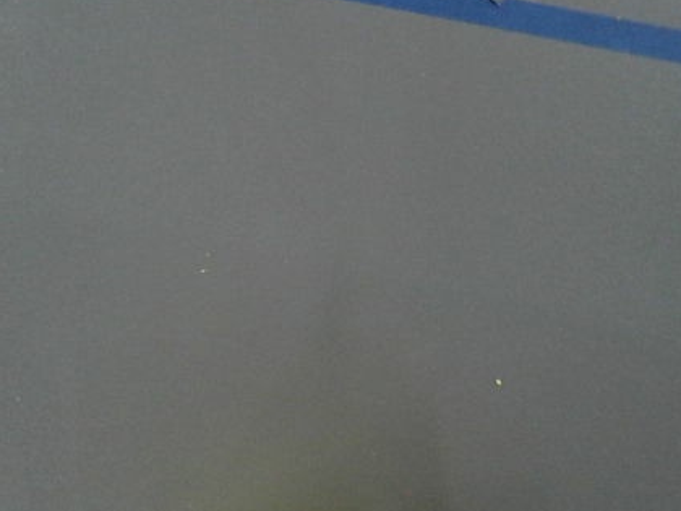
**Report the depth value at point x=571, y=125. Give it in mm.**
211mm

**hey which is further back, point x=338, y=26 or point x=28, y=477**
Point x=338, y=26

**How far does the camera sit from point x=96, y=450, in mm?**
187mm

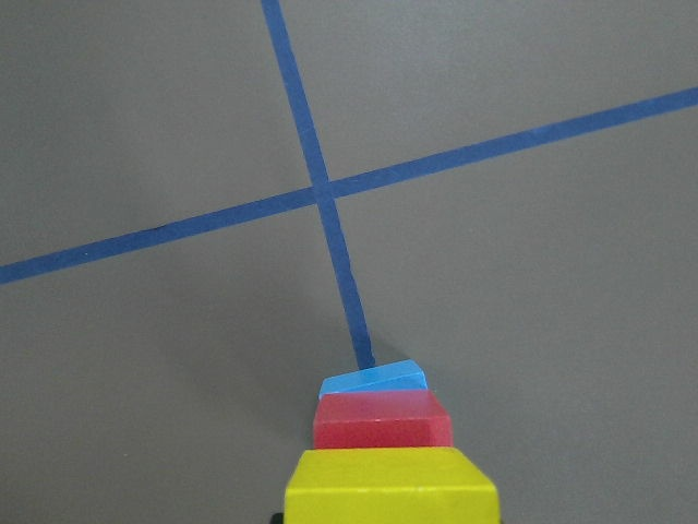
**Report the depth value at point x=513, y=321. Give it in mm.**
278mm

**How far does the camera sit from point x=2, y=435, in mm?**
278mm

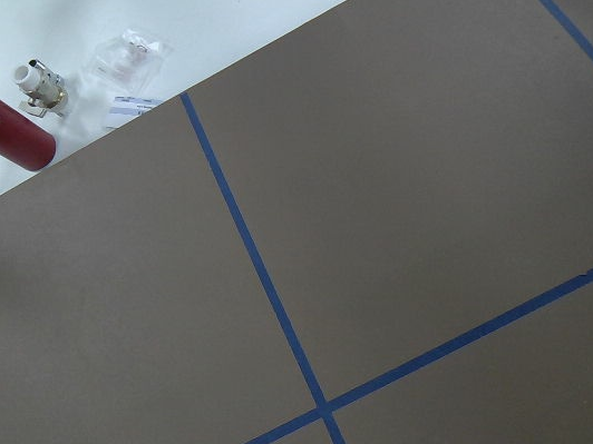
**Report the depth value at point x=525, y=40. Give it in mm.**
547mm

**How far does the camera sit from point x=29, y=307, in mm?**
589mm

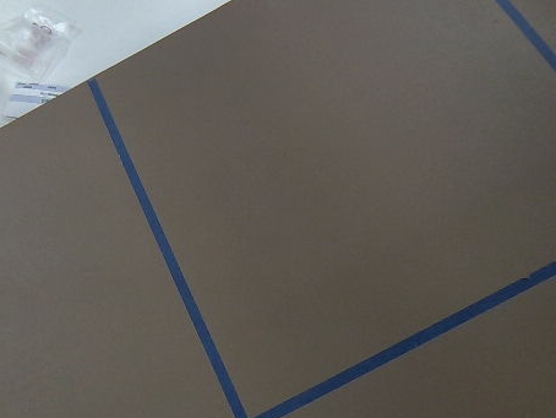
**Report the depth value at point x=229, y=405. Give it in mm.**
488mm

**How far does the camera sit from point x=424, y=361, in mm?**
478mm

